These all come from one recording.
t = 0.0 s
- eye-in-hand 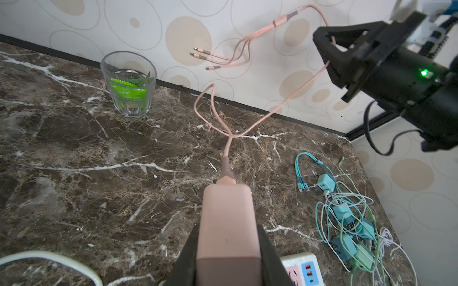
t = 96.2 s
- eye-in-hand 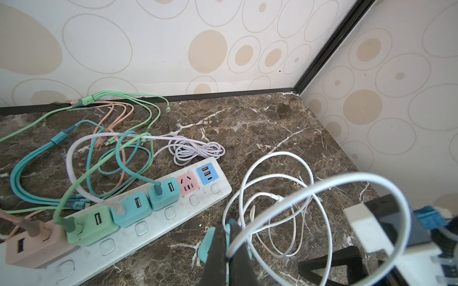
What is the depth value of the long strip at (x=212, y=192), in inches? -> The camera is 11.4 inches from the long strip at (x=212, y=192).
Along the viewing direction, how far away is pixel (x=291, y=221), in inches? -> It's roughly 13.3 inches from the lens.
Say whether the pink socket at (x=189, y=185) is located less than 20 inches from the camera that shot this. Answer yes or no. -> Yes
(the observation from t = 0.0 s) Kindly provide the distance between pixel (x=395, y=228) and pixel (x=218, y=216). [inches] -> My estimate is 32.7 inches.
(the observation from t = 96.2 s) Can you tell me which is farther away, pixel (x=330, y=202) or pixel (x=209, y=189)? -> That's pixel (x=330, y=202).
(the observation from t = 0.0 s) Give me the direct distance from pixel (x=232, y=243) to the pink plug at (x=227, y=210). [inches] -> Approximately 0.5 inches.
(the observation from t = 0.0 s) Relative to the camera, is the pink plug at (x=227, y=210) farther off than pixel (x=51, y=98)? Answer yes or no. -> No
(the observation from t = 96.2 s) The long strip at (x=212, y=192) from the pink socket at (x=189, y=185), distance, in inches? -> ~1.7 inches
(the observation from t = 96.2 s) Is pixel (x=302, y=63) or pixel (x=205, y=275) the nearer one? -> Pixel (x=205, y=275) is closest.
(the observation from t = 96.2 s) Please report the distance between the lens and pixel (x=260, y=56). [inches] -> About 19.1 inches.
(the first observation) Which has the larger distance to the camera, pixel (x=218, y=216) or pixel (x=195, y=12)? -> Pixel (x=195, y=12) is the farther one.
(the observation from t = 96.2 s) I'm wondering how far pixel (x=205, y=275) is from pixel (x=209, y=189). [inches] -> About 9.2 inches apart.
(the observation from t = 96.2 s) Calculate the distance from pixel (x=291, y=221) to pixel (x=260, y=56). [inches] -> It's about 16.9 inches.
